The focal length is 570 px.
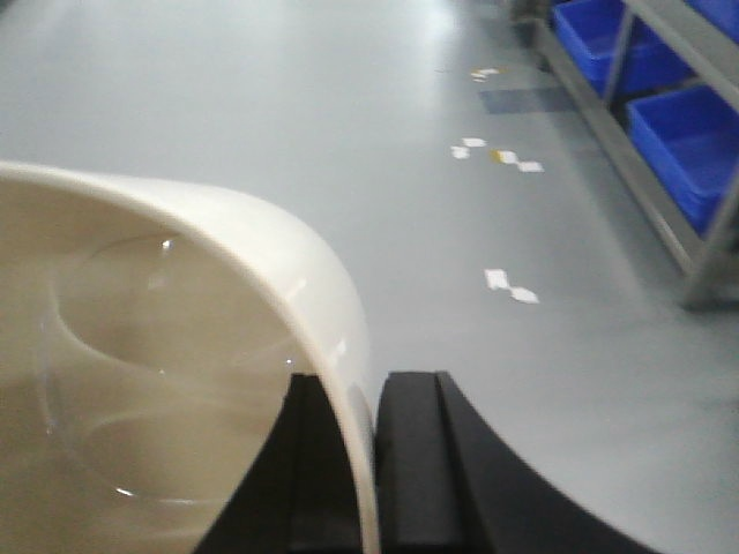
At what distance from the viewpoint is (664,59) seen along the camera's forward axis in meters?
1.747

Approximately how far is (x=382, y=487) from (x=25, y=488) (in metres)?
0.147

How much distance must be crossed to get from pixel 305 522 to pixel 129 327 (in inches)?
4.72

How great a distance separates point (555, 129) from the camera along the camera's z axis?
197.5 centimetres

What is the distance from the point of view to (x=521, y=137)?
1.945 metres

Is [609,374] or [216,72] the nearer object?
[609,374]

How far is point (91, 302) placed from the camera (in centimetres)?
17.4

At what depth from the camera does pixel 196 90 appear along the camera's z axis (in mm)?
2227

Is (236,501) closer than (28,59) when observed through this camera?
Yes

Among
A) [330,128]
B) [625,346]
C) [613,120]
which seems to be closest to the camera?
[625,346]

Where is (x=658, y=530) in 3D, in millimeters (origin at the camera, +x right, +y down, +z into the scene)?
(522, 495, 1041)

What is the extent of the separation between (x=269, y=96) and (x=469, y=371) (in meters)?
1.390

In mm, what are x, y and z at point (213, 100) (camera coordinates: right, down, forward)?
(-590, -589, 2166)

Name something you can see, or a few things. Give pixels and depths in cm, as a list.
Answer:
- cream-white glossy plastic bin (271,248): 11.1 cm

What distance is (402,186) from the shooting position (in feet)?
5.825

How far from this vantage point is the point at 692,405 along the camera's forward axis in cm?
121.9

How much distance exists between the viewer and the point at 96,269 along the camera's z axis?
16.7 centimetres

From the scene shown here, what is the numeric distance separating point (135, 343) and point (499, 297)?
1328mm
